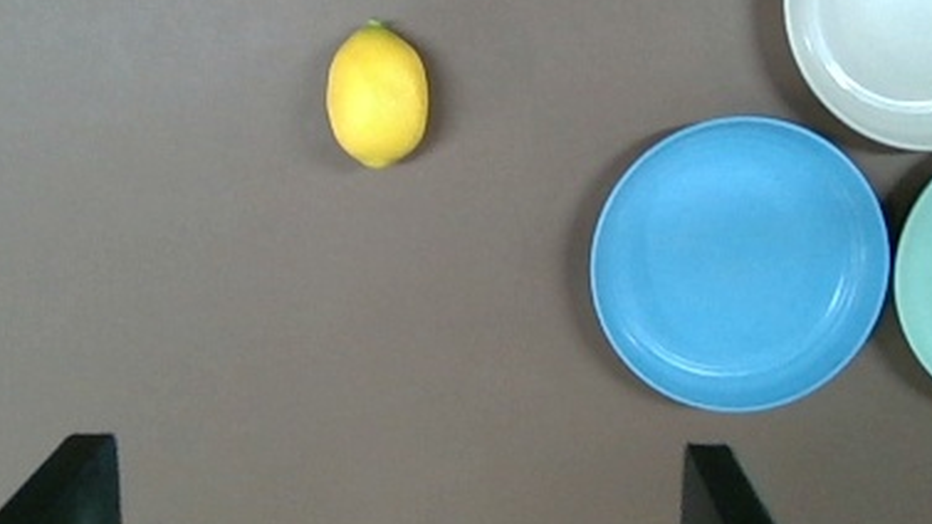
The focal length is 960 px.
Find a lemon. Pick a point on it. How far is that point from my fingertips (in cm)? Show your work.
Where the fingertips would meet: at (402, 491), depth ≈ 16.4 cm
Lemon: at (374, 70), depth ≈ 56.6 cm
Ahead = object depth - fingertip depth = 56.6 - 16.4 = 40.2 cm
Right of the fingertips ≈ -4.2 cm
Down from the fingertips ≈ -9.7 cm
Distance = √(ahead² + right² + down²) = √(40.2² + (-4.2)² + (-9.7)²) = 41.6 cm
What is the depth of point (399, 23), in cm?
63.7
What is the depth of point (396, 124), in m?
0.577
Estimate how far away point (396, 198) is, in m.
0.649
